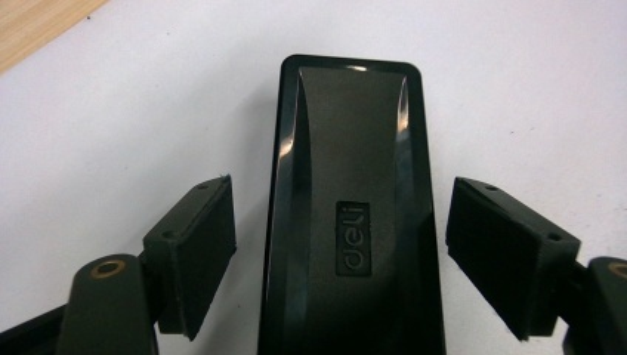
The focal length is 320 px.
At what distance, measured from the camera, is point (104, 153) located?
12.5 cm

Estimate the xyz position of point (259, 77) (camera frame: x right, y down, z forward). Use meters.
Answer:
(-0.024, -0.044, 0.140)

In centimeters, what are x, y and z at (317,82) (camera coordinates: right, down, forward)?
(0.1, -3.2, 10.6)

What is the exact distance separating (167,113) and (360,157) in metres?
0.085

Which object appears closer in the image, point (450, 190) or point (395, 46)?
point (450, 190)

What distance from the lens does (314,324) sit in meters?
0.072

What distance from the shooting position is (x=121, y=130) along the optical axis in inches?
5.03

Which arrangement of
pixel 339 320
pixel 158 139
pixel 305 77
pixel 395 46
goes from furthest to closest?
pixel 395 46 > pixel 158 139 > pixel 305 77 > pixel 339 320

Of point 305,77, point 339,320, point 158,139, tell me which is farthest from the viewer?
point 158,139

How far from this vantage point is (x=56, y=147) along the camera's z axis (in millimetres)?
124

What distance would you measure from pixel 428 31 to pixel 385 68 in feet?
0.222

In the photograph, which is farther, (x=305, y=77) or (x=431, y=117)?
(x=431, y=117)

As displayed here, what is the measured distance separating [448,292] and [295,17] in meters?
0.136

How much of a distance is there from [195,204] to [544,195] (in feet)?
0.443

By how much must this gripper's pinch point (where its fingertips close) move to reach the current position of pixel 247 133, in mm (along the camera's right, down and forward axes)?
(-36, -25, 17)

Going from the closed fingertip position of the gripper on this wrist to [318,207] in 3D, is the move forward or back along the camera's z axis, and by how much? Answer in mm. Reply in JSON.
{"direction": "back", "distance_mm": 34}

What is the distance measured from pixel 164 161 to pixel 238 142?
0.029 meters

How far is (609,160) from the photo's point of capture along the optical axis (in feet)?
0.454

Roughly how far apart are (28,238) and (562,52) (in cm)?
24.2

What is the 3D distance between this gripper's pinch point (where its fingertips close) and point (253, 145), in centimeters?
4.3

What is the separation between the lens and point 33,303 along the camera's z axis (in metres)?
0.107

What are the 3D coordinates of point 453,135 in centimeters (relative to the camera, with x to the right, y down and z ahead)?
(6.0, -1.8, 13.7)

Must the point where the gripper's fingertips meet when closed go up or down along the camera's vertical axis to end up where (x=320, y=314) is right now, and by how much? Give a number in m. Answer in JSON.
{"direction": "down", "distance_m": 0.023}

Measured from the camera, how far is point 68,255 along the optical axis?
0.367 feet

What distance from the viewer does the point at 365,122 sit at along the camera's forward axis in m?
0.102

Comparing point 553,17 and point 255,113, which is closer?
point 255,113

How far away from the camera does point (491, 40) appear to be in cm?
15.6
